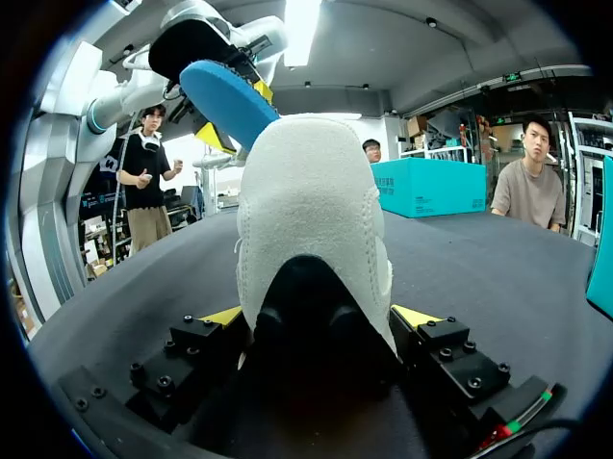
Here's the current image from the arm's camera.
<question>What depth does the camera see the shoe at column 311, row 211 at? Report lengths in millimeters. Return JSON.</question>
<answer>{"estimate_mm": 64}</answer>
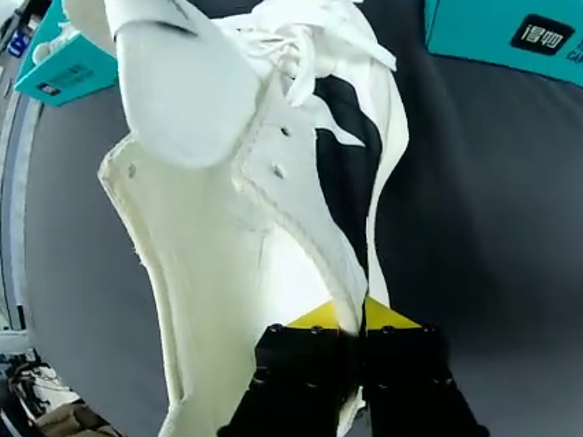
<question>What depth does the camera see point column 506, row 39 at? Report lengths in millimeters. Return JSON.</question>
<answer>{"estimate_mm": 175}</answer>
